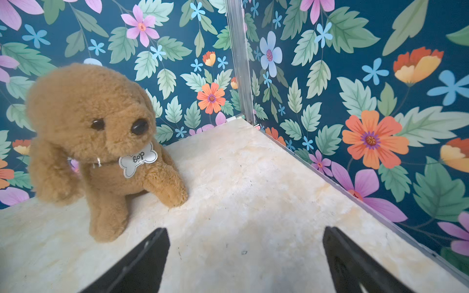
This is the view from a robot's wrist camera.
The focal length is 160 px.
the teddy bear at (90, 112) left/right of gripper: left
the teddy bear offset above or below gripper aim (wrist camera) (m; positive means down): -0.035
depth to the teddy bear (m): 0.182
